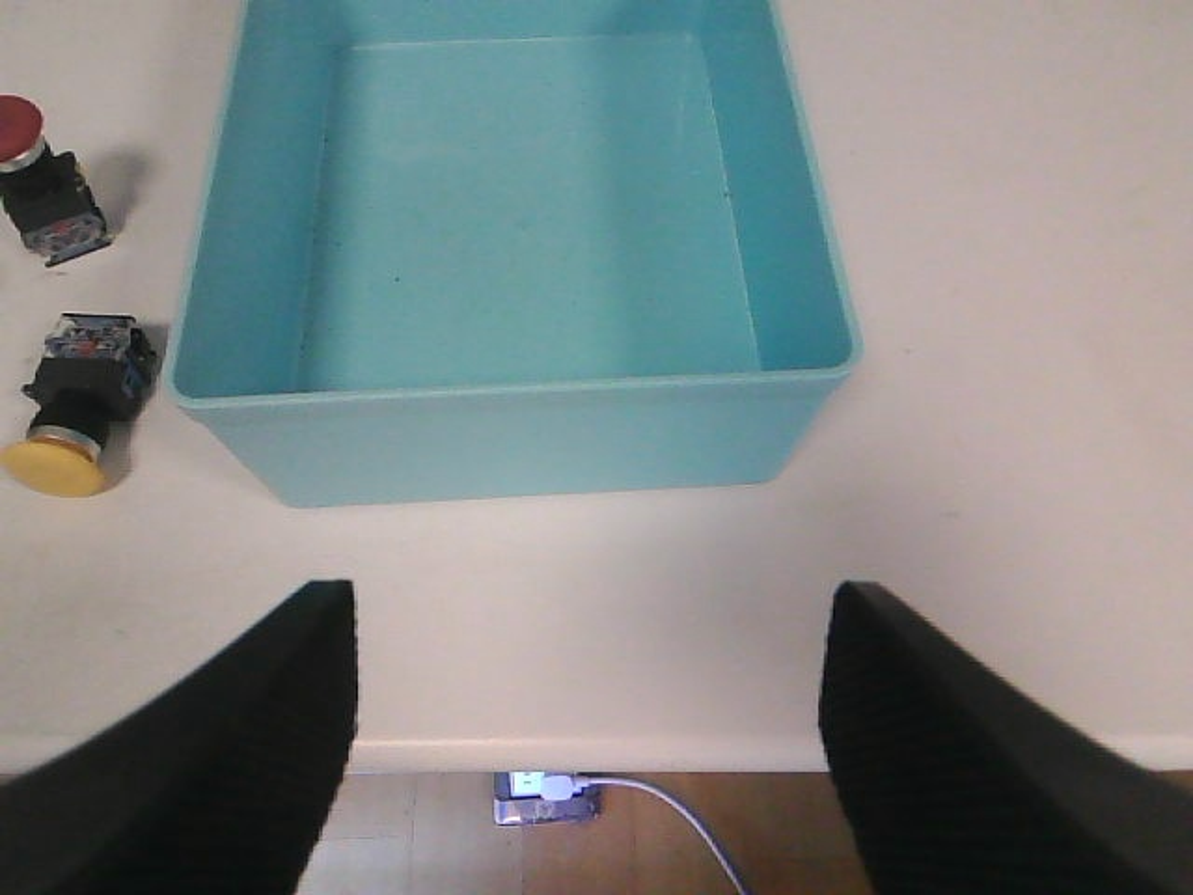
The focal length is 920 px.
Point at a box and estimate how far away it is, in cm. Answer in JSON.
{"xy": [515, 252], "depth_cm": 46.2}
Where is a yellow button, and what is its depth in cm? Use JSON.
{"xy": [56, 467], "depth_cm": 38.3}
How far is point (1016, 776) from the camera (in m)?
0.07
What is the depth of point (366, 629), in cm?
37.7
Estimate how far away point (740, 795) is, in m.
1.25
